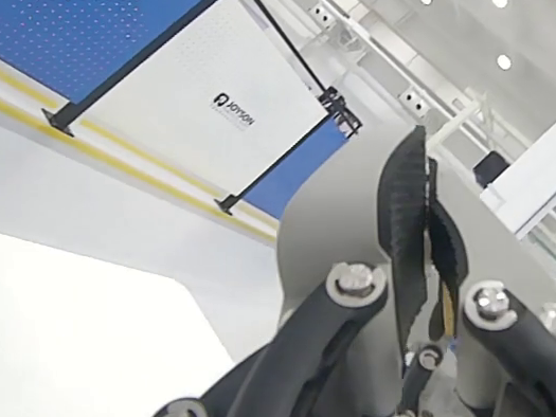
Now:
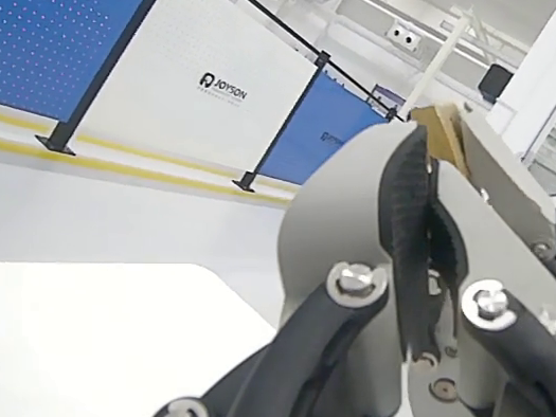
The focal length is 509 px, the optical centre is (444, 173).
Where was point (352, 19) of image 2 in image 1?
[370, 74]
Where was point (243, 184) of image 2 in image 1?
[224, 206]
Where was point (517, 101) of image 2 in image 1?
[507, 191]
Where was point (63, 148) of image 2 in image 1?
[64, 128]
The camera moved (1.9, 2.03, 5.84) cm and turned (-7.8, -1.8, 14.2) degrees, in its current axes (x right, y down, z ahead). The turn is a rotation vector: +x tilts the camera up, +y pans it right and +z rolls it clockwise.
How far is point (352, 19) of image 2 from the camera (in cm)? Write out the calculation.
Same point in image 1: (370, 74)
Lens distortion: small
With the camera's turn undone = (370, 74) rotated by (7.8, 1.8, -14.2) degrees = (353, 21)
Disparity in y = 21 - 19 = 2 px, too small to triangulate
Estimated depth ≈ 762.4 cm
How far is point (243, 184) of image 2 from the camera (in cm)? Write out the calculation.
Same point in image 1: (224, 206)
Lens distortion: small
With the camera's turn undone = (224, 206) rotated by (7.8, 1.8, -14.2) degrees = (250, 187)
Disparity in x = 250 - 243 = 7 px, too small to triangulate
Estimated depth ≈ 368.2 cm
